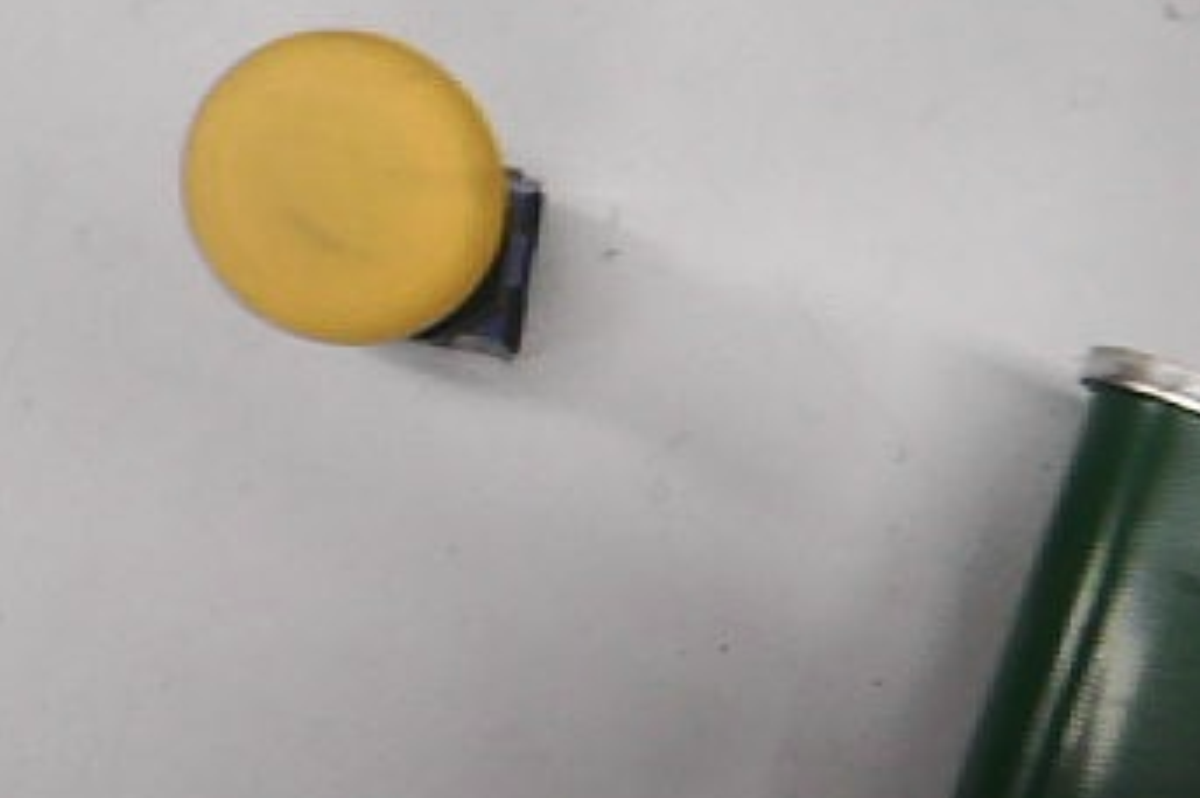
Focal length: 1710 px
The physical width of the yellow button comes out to four centimetres.
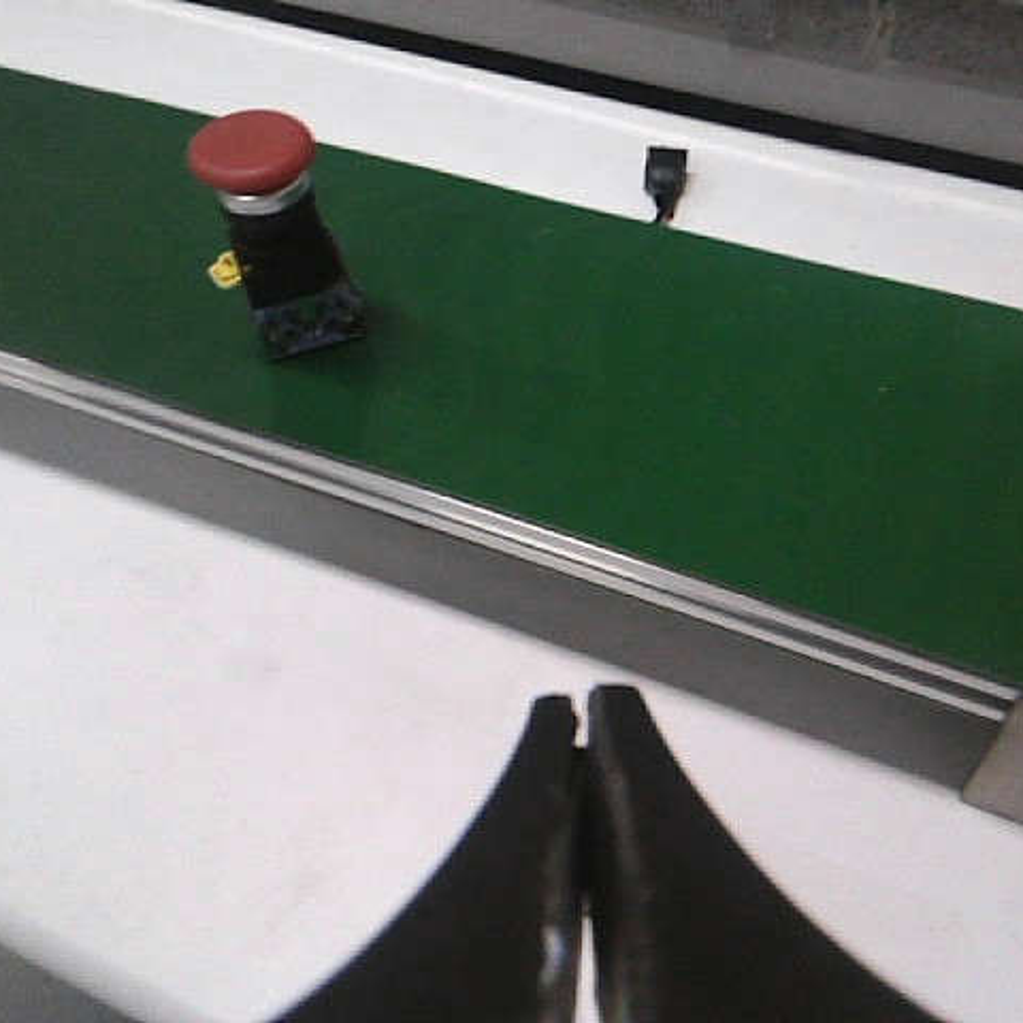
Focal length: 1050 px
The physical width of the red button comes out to three centimetres.
